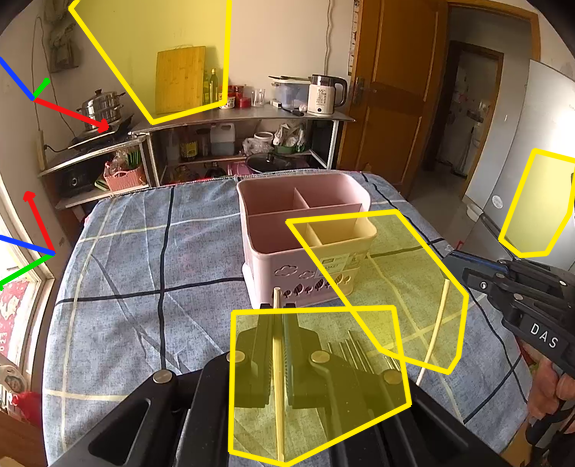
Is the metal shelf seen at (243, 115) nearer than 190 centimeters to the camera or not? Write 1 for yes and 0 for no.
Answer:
1
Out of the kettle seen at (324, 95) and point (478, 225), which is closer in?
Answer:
Point (478, 225).
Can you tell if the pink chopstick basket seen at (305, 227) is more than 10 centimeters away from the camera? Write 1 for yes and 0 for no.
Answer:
1
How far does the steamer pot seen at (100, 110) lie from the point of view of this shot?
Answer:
82.3 centimeters.
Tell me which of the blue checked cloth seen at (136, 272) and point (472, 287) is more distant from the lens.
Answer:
The blue checked cloth seen at (136, 272).
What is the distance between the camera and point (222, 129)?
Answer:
133.5 centimeters.
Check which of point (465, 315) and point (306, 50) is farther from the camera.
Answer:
Point (306, 50).
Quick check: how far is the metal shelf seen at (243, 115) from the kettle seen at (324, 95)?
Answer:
43.5 centimeters.
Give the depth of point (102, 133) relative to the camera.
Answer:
82.8 centimeters.
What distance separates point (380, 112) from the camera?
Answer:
132.0 centimeters.
